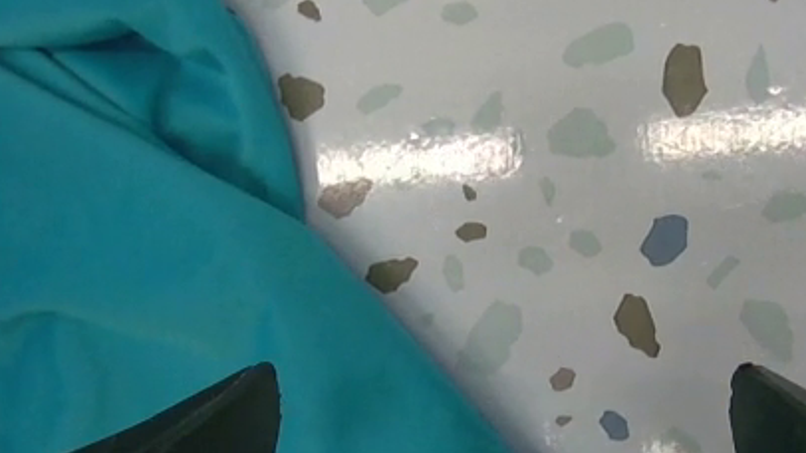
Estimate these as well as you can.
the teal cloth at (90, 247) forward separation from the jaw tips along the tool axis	0.104 metres.
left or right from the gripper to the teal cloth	Left.
